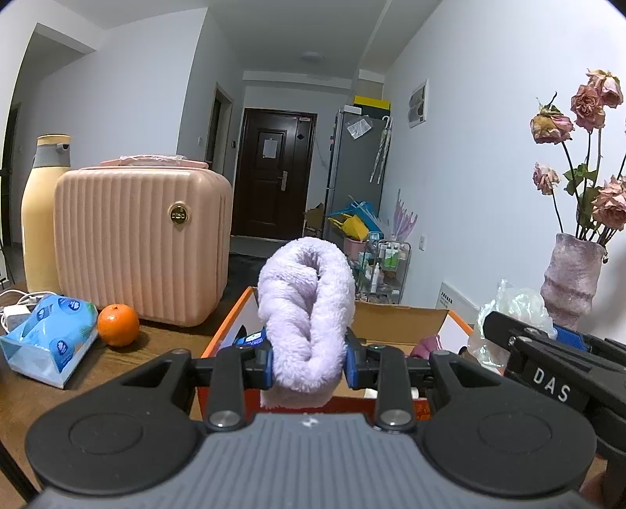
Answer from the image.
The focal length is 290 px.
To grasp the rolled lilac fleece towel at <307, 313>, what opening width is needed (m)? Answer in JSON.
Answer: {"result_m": 0.042}
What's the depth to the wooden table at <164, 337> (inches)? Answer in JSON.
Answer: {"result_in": 15.0}
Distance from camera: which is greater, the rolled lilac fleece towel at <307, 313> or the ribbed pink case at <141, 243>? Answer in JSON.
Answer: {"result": "ribbed pink case"}
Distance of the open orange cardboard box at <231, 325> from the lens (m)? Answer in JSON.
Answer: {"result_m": 0.325}
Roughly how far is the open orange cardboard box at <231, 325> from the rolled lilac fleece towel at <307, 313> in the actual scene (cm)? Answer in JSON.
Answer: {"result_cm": 21.4}
